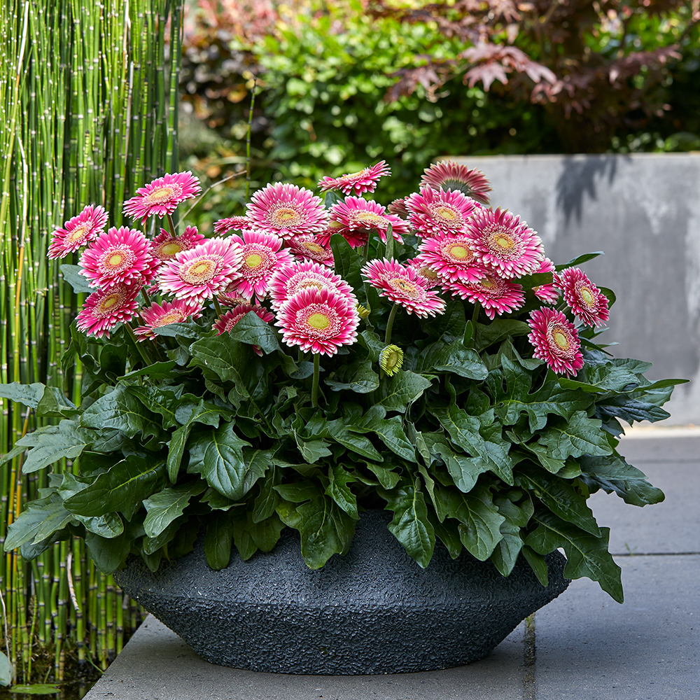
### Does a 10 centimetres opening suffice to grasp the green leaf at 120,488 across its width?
yes

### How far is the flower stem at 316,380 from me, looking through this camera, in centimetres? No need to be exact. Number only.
148

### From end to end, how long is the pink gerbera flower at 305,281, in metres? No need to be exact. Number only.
0.09

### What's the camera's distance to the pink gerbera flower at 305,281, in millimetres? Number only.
1459

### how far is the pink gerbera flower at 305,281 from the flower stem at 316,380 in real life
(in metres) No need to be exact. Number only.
0.12

